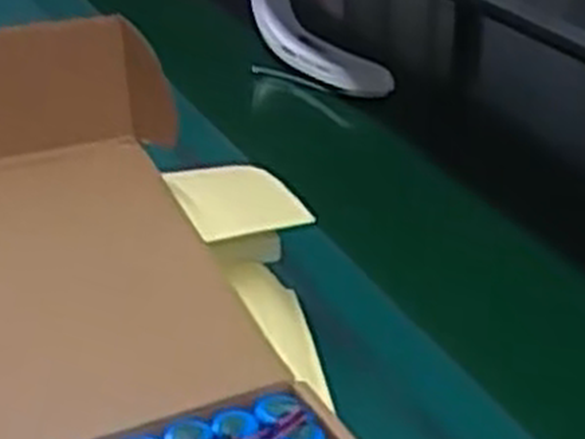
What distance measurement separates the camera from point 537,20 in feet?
3.652

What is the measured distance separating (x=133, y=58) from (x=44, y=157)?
0.068 m

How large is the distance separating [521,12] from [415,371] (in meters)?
0.695

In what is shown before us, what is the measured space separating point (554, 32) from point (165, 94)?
0.631 metres

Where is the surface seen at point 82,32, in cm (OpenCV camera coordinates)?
(-10.5, -9.3, 52.5)

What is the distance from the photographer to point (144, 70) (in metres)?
0.535

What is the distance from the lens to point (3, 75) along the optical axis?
0.525 m

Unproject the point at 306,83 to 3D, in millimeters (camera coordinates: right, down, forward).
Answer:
(13, -126, 963)

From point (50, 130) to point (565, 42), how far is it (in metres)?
0.659

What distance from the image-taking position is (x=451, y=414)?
1.679 ft

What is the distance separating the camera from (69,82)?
20.86 inches

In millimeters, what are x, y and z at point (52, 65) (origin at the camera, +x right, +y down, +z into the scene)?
(-120, -77, 526)

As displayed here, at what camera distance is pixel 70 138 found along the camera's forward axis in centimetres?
54.0

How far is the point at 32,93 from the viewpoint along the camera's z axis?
528 mm

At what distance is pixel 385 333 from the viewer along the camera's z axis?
1.839 ft

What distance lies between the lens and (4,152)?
0.529 metres
